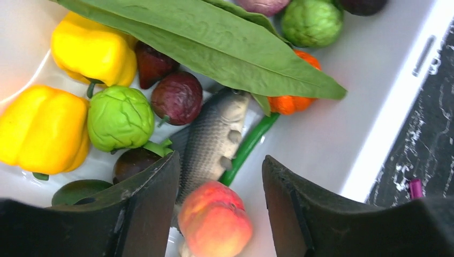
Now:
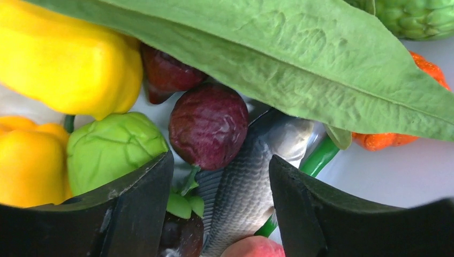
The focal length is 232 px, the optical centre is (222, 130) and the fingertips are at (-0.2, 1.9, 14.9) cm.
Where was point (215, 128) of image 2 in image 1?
[178, 92]
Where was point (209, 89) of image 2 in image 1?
[176, 72]
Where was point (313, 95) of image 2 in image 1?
[236, 71]
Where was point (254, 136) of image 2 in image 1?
[208, 106]
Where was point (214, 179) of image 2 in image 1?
[183, 138]
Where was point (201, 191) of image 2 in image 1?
[174, 146]
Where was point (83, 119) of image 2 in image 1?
[99, 89]
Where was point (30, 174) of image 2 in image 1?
[62, 124]
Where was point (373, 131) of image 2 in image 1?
[277, 94]
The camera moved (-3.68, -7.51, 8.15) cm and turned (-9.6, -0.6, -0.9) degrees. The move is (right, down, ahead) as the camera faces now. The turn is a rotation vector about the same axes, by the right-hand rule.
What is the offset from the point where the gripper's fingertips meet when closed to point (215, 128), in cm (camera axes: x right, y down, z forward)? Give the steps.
In image 1: (178, 92)
Lens distortion: small
Corrected for the turn = (178, 92) rotated by (9.6, 0.6, 0.9) degrees = (180, 50)
Parallax in y = 50 − 128 = -78 px
Pixels from centre = 50 − 130 = -80 px
Depth = (focal length × move down − pixels from centre × move ahead) ÷ parallax = (232 × (-7.51) − (-80) × 8.15) ÷ (-78) = (-1742.32 − (-652)) ÷ (-78) = -1090.32 ÷ (-78) = 14.0 cm
Right of the camera = (x − centre x) × depth ÷ focal length = (215 − 222) × 14.0 ÷ 232 = -0.4 cm
Down from the camera = (y − centre y) × depth ÷ focal length = (128 − 130) × 14.0 ÷ 232 = -0.1 cm
Offset = (right, down, depth) − fingertips = (-0.4, -0.1, 14.0) − (-0.2, 1.9, 14.9) = (-0.2, -2.0, -0.9) cm
Is that point where the fingertips would close? no
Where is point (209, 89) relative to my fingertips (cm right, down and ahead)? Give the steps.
In image 1: (176, 72)
Lens distortion: small
Corrected for the turn = (176, 72) rotated by (9.6, 0.6, 0.9) degrees = (177, 28)
Parallax in y = 28 − 89 = -61 px
Pixels from centre = 28 − 130 = -102 px
Depth = (focal length × move down − pixels from centre × move ahead) ÷ parallax = (232 × (-7.51) − (-102) × 8.15) ÷ (-61) = (-1742.32 − (-831.3)) ÷ (-61) = -911.02 ÷ (-61) = 14.9 cm
Right of the camera = (x − centre x) × depth ÷ focal length = (209 − 222) × 14.9 ÷ 232 = -0.8 cm
Down from the camera = (y − centre y) × depth ÷ focal length = (89 − 130) × 14.9 ÷ 232 = -2.6 cm
Offset = (right, down, depth) − fingertips = (-0.8, -2.6, 14.9) − (-0.2, 1.9, 14.9) = (-0.6, -4.5, 0.0) cm
Is that point where the fingertips would close? no
